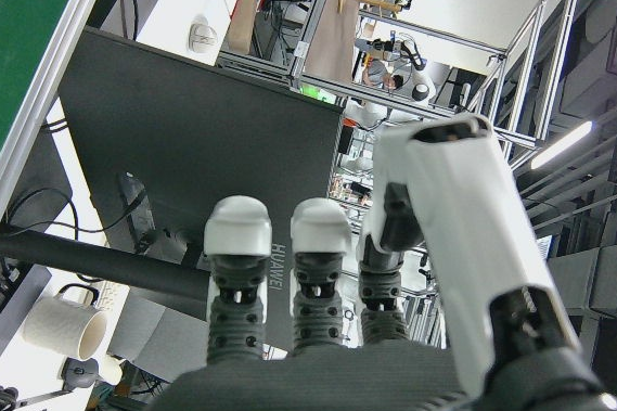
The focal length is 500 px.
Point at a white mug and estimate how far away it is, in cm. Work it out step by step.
Position in the image: (64, 326)
Opposite edges: (34, 305), (105, 331)
Span in the image = √((105 − 34)² + (331 − 305)²) = 76 px
True span ≈ 12.6 cm
Depth = focal length × true span / span in the image = 500 × 12.6 / 76 = 82.9 cm
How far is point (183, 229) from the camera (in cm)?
65.7
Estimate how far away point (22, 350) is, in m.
0.78
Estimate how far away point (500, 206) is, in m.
0.10
